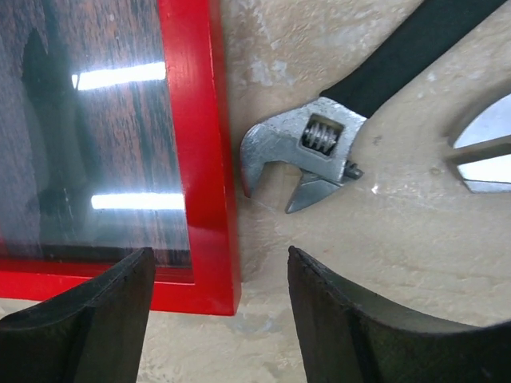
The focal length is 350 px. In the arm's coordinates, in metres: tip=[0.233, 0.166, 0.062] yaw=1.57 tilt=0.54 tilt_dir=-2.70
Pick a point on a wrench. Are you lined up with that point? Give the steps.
Wrench: pixel (303, 152)
Going straight down, the gripper lands at: (229, 239)
Error right in the image ≈ 0.030 m
Error up in the image ≈ 0.041 m
Image right, in the arm's axes = (cos(yaw), sin(yaw)) = (cos(1.57), sin(1.57)) = (0.001, 1.000)
Image up, in the arm's axes = (-sin(yaw), cos(yaw)) = (-1.000, 0.001)
Move = error right · image right + error up · image up = 0.030 · (0.001, 1.000) + 0.041 · (-1.000, 0.001) = (-0.041, 0.030) m
Target = tip + move = (0.233, 0.166) + (-0.041, 0.030) = (0.192, 0.196) m
Distance to move = √((-0.041)² + 0.030²) = 0.051 m
Lined up (within 0.02 m)? 0.051 ≥ 0.02, so no
